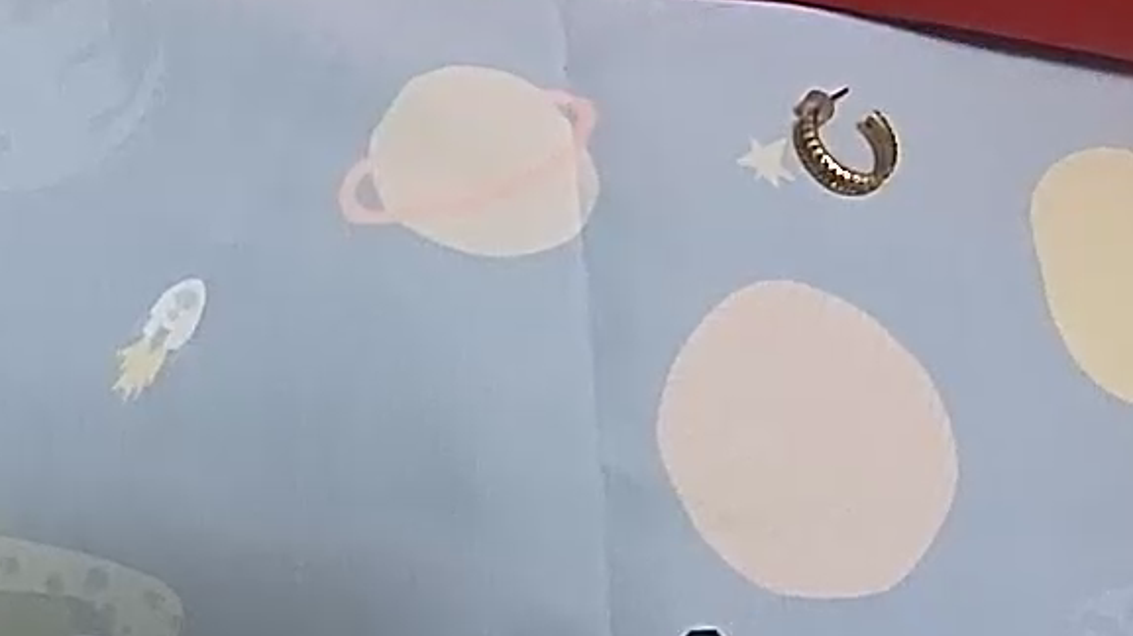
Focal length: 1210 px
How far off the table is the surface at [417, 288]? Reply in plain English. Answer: Its height is 0.0 centimeters.
